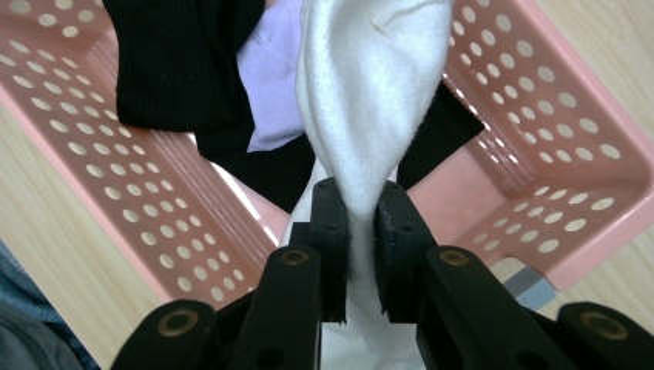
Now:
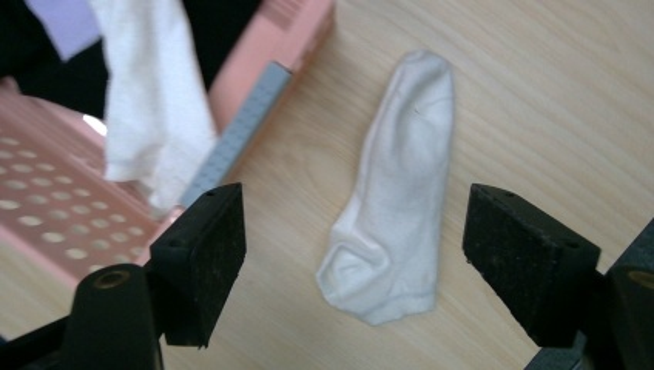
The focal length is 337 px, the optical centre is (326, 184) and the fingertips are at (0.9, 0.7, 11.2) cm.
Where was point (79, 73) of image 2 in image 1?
[280, 165]
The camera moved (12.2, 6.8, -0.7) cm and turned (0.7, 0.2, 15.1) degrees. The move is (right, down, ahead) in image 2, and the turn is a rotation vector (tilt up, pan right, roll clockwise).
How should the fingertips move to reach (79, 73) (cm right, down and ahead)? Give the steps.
Same point in image 1: (280, 165)
Lens distortion: small
With the camera's turn undone = (280, 165) rotated by (-0.7, -0.2, -15.1) degrees = (276, 182)
Parallax in x = 276 - 79 = 197 px
Pixels from centre = 276 - 326 = -50 px
Depth = (focal length * move right - pixels from centre * move ahead) / parallax = (337 * 12.2 - (-50) * (-0.7)) / 197 = (4111.4 - 35) / 197 = 4076.4 / 197 = 20.7 cm
Right of the camera: about -15.4 cm
Down from the camera: about -6.9 cm
Offset = (right, down, depth) - fingertips = (-15.4, -6.9, 20.7) - (0.9, 0.7, 11.2) = (-16.3, -7.6, 9.5) cm
Between the fingers? no
